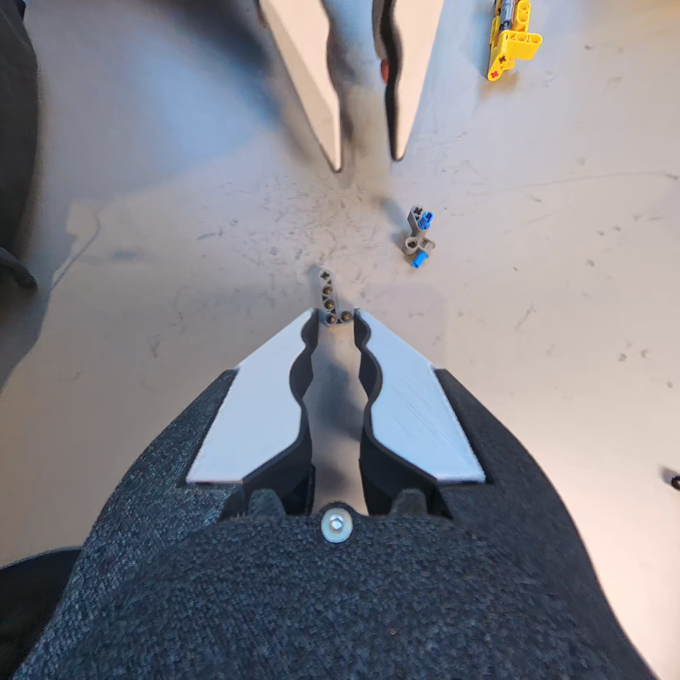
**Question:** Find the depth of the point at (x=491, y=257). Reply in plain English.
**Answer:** Its depth is about 6.4in.

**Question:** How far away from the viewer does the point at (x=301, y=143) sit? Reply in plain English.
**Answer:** 6.9in from the camera.

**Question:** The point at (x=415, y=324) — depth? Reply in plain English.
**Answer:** The point at (x=415, y=324) sits about 6.2in away.

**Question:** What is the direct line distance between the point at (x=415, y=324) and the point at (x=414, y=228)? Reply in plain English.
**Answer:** Roughly 2.0in in a straight line.

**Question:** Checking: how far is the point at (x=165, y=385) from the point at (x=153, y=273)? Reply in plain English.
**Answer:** Just about 2.5in.

